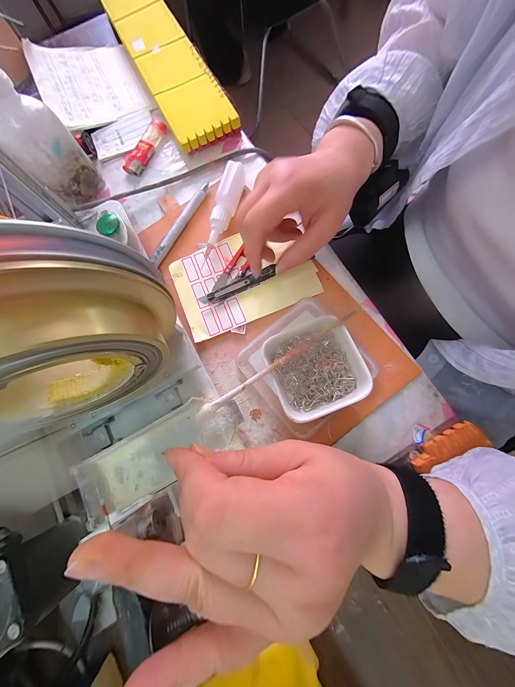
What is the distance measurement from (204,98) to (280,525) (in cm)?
45.3

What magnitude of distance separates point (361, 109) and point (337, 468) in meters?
0.296

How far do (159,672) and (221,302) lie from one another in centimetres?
24.8

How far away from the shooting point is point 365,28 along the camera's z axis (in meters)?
1.313

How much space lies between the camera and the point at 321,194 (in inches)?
7.94

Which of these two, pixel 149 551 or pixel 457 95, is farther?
pixel 457 95

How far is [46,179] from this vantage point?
286mm

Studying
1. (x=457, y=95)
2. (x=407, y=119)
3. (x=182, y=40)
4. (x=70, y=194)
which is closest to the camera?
(x=457, y=95)

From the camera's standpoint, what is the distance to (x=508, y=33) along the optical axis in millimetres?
164

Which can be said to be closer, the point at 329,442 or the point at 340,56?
the point at 329,442

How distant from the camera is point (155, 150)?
0.340 metres

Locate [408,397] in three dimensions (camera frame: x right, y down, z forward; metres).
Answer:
(0.147, 0.054, 0.245)

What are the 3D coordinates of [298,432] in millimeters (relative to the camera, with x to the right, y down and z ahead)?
(39, 86, 243)

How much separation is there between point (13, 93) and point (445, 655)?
2.036ft

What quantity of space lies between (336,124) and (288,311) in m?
0.179

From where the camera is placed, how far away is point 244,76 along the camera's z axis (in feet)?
3.996

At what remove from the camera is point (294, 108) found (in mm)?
1323

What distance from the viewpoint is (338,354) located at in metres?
0.241

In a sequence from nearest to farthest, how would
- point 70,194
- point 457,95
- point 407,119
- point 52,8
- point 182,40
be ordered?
point 457,95, point 407,119, point 70,194, point 182,40, point 52,8

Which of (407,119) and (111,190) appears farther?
(111,190)

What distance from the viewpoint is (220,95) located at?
321 millimetres

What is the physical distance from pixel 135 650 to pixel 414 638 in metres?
0.245

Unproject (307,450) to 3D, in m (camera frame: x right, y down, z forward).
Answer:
(0.028, 0.060, 0.140)
